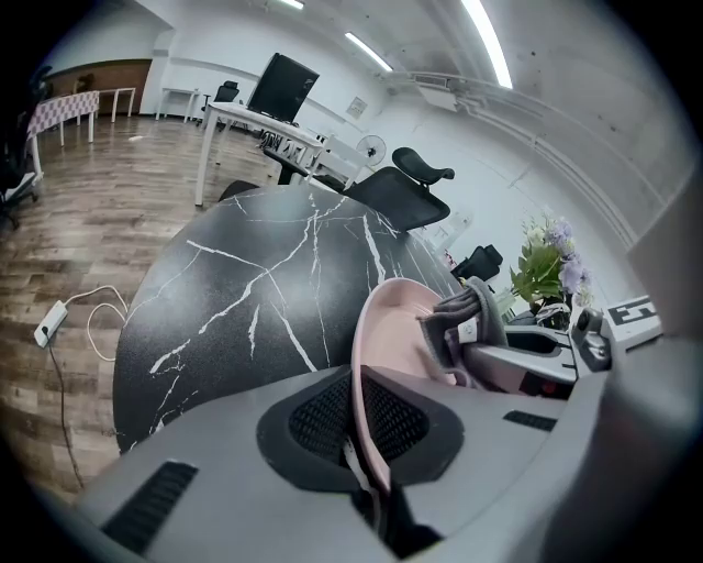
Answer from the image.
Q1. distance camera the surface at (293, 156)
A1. about 2894mm

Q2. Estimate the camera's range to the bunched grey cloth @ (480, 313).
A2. about 124mm

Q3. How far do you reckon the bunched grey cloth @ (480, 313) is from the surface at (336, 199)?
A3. about 352mm

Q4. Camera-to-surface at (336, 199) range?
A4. about 356mm

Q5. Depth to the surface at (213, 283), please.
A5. about 98mm

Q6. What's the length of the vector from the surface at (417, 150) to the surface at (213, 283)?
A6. about 4195mm

